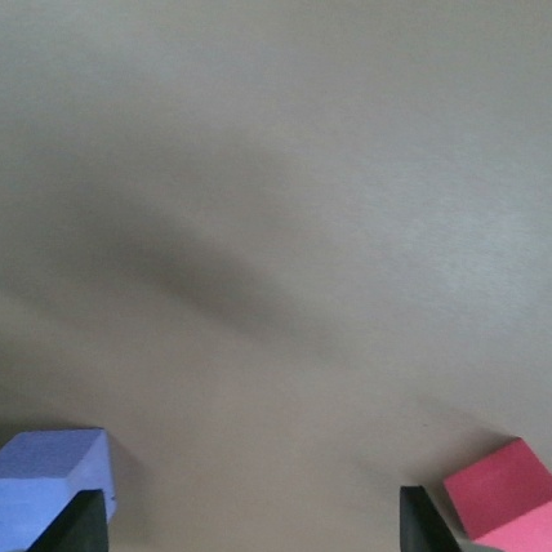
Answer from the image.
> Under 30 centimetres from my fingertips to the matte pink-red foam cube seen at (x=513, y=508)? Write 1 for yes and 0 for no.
1
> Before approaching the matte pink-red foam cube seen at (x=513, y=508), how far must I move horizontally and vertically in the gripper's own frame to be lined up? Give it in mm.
141 to the right; 65 down
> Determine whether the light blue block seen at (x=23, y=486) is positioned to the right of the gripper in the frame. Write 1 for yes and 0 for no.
0
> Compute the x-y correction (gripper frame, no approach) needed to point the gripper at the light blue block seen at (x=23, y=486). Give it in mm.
135 to the left; 51 down
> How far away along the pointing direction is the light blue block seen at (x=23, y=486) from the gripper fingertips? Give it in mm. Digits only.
109
